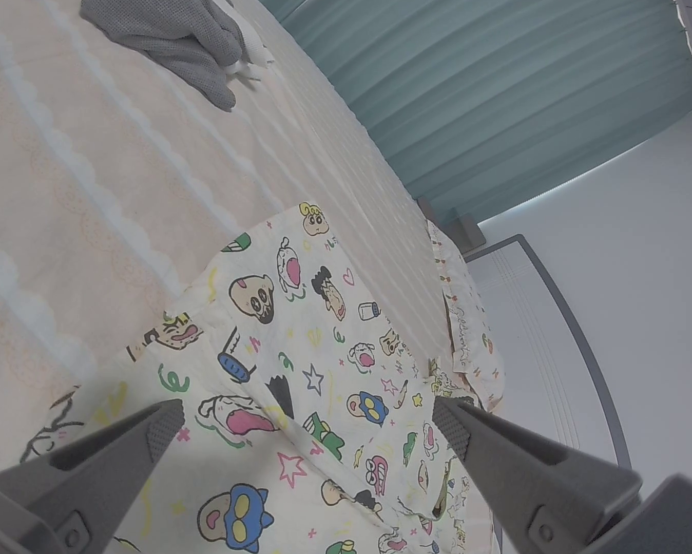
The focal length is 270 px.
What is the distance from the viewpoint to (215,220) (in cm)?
19.8

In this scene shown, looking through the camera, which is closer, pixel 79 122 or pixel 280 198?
pixel 79 122

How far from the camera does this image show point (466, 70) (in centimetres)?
110.8

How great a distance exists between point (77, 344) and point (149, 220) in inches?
3.69

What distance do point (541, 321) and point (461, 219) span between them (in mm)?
866

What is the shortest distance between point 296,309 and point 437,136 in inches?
59.15

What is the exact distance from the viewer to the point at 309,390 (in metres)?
0.211

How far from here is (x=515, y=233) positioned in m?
1.456

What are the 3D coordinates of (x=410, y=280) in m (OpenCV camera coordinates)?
(0.154, 0.009, 0.637)

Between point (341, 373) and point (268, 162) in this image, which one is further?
point (268, 162)

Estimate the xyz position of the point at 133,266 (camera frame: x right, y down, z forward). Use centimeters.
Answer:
(-12.5, -0.6, 12.7)

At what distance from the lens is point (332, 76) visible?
1162 mm

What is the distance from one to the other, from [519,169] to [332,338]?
176.8cm

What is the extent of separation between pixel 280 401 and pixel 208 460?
6.4cm

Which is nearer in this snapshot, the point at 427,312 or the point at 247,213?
the point at 247,213

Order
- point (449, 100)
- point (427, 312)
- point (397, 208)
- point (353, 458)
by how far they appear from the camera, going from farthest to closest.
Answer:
1. point (449, 100)
2. point (397, 208)
3. point (427, 312)
4. point (353, 458)

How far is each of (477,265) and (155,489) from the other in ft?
5.202

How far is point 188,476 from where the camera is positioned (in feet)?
0.337

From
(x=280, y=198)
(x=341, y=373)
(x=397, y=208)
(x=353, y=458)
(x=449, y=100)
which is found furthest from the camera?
(x=449, y=100)

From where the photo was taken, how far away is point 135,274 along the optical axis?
12.7 cm

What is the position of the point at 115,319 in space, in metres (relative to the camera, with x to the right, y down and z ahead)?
(-0.121, 0.024, 0.108)

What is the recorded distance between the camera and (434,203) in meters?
1.687

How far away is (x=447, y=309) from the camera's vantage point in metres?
0.836
